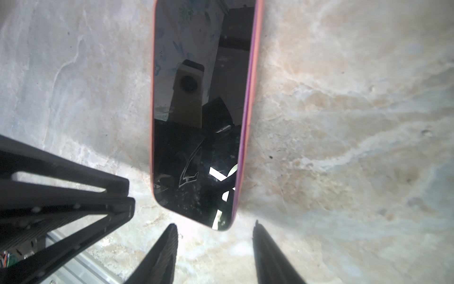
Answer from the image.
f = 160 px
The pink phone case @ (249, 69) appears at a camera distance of 92 mm.
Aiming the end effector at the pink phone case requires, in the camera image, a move up.
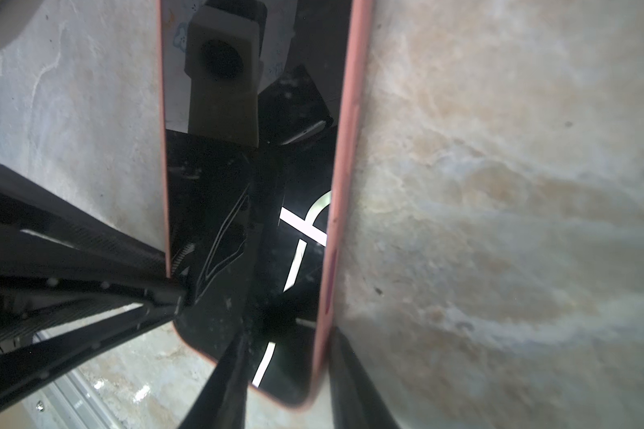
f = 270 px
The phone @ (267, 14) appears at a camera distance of 81 mm.
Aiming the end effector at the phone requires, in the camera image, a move up.
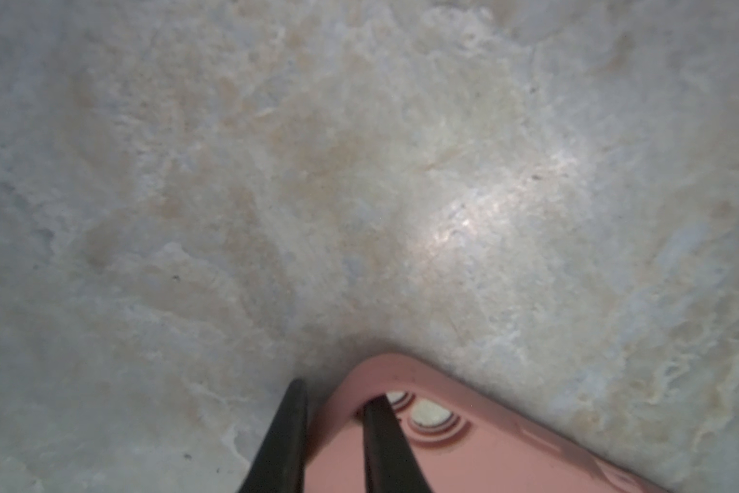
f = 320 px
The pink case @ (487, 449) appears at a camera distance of 105 mm.
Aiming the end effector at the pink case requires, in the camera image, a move down.
